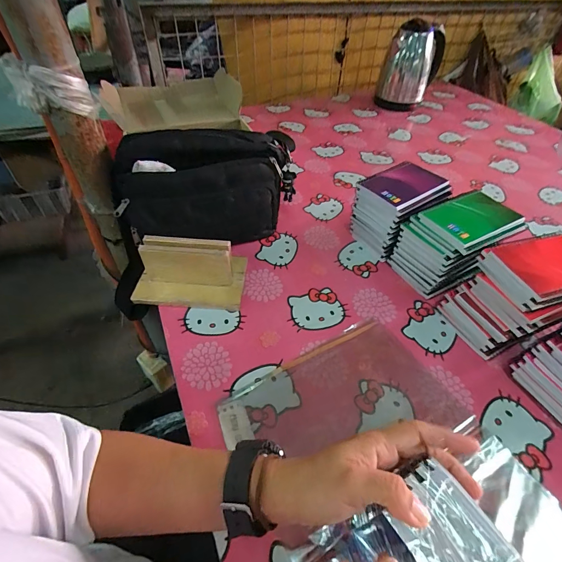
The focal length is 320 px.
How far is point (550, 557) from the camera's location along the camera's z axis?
0.289 meters

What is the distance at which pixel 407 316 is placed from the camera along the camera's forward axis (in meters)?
0.485

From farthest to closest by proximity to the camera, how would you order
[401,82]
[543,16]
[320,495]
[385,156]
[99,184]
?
[543,16]
[401,82]
[385,156]
[99,184]
[320,495]

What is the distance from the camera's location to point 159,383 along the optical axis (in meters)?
0.903

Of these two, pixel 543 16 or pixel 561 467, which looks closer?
pixel 561 467

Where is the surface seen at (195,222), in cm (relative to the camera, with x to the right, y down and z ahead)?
(-13.7, -9.4, 51.7)

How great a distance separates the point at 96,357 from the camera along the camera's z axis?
1.389 m

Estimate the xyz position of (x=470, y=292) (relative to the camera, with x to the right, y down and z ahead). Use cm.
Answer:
(25.9, 1.6, 44.2)

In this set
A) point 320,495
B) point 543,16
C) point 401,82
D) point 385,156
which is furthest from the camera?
point 543,16

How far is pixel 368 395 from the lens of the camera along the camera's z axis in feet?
1.315

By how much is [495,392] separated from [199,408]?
368 mm

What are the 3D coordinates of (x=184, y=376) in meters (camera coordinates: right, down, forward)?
(-0.123, 0.121, 0.411)

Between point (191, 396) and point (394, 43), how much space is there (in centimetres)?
111.2

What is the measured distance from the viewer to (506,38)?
1.273 meters

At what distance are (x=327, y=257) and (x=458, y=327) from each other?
0.748 feet

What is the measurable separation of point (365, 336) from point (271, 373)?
143mm

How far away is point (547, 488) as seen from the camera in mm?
338

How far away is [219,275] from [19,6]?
14.43 inches

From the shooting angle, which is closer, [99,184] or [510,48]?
[99,184]

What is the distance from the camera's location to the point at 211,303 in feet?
1.582

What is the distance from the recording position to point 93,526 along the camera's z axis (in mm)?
263

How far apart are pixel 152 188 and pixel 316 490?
43.6cm

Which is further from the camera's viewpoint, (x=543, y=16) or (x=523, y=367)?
(x=543, y=16)
